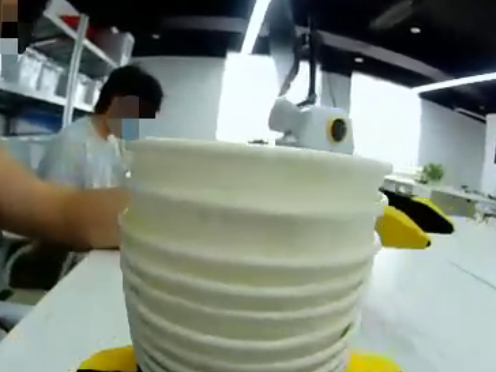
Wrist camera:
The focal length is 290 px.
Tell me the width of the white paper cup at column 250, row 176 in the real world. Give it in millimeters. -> 11 mm
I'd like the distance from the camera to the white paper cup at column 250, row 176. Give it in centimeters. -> 5.0 cm
